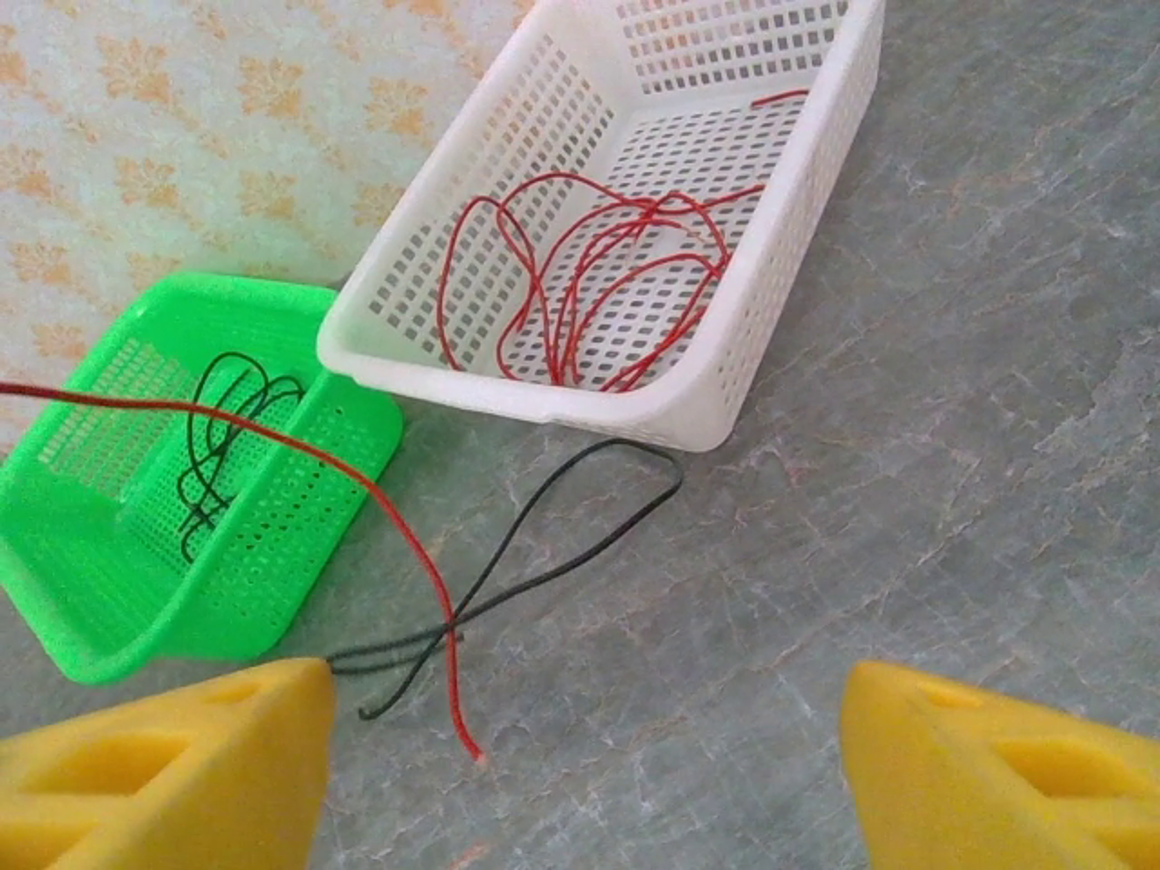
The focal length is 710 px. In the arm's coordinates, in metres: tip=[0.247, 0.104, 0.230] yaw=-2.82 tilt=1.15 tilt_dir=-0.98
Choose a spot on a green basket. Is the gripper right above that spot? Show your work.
Green basket: at (272, 582)
Spot straight below the gripper: (910, 838)
Error right in the image: about -0.323 m
Error up in the image: about 0.149 m
Image right, in the arm's axes = (cos(yaw), sin(yaw)) = (cos(-2.82), sin(-2.82)) = (-0.949, -0.316)
Image up, in the arm's axes = (-sin(yaw), cos(yaw)) = (0.316, -0.949)
Move = error right * image right + error up * image up = -0.323 * (-0.949, -0.316) + 0.149 * (0.316, -0.949) = (0.354, -0.039) m
Goal = tip + move = (0.247, 0.104) + (0.354, -0.039) = (0.601, 0.065) m
Distance to move = sqrt(0.354^2 + (-0.039)^2) = 0.356 m
Lined up (within 0.02 m)? 0.356 >= 0.02, so no
